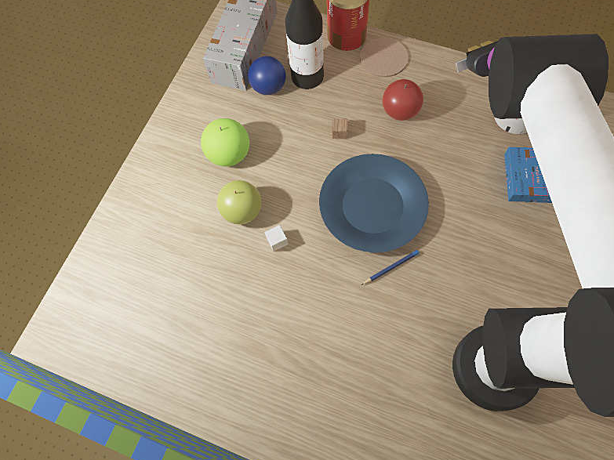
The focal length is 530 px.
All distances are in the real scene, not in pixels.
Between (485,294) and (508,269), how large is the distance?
5.6 centimetres

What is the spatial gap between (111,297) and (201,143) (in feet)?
0.931

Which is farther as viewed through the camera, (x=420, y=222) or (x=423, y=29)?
(x=423, y=29)

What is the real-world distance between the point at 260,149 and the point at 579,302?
2.065 feet

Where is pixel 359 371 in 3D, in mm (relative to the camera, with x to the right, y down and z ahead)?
(76, 206, 772)

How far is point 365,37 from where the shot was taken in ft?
3.250

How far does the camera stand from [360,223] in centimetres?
85.6

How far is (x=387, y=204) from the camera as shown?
867 mm

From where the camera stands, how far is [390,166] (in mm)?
882

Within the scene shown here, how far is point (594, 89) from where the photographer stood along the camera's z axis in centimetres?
55.7

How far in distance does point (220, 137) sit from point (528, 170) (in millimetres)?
497

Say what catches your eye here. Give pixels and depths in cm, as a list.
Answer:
- can (347, 20): 92.0 cm
- block (339, 128): 90.1 cm
- ball (267, 75): 90.8 cm
- pencil (391, 266): 82.3 cm

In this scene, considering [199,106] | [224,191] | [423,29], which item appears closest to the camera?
[224,191]

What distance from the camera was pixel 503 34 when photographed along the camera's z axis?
191.2cm

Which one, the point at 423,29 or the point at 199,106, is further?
the point at 423,29

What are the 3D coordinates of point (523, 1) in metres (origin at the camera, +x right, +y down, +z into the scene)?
(0.802, -0.848, 1.966)

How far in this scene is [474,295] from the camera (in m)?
0.807

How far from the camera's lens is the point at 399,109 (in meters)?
0.885
